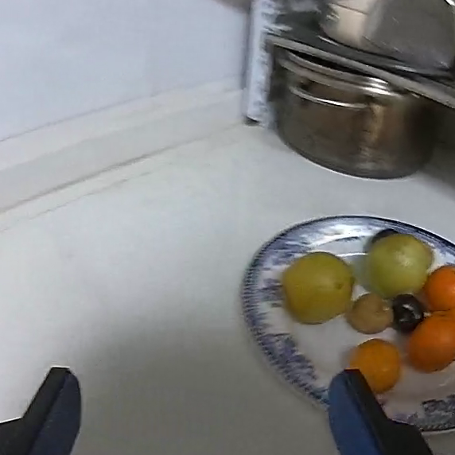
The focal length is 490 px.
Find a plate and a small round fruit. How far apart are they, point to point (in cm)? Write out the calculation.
Plate: at (446, 399), depth ≈ 26.7 cm
Small round fruit: at (318, 281), depth ≈ 30.3 cm
Gap in the image plane ≈ 10.7 cm
Depth gap = 30.3 - 26.7 = 3.6 cm
Distance = √(gap in the image plane² + depth gap²) = √(10.7² + 3.6²) = 11.3 cm
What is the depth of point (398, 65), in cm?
41.6
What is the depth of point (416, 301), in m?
0.315
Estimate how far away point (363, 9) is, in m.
0.419
